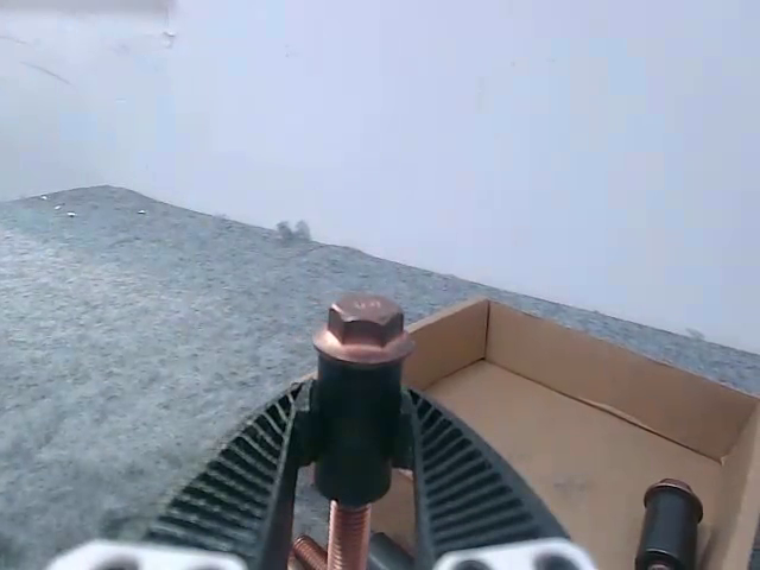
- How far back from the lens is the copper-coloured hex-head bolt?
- The copper-coloured hex-head bolt sits about 0.107 meters away.
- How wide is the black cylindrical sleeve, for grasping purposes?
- 0.016 meters or so.
